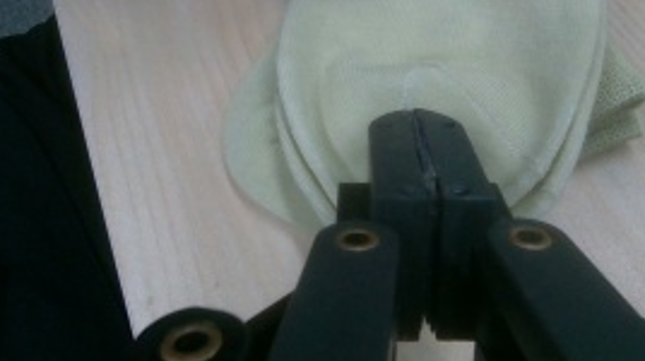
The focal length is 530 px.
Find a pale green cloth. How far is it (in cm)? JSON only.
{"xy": [458, 32], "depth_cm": 12.0}
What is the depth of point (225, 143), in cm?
13.8
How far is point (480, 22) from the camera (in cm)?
11.8
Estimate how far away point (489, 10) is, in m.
0.118
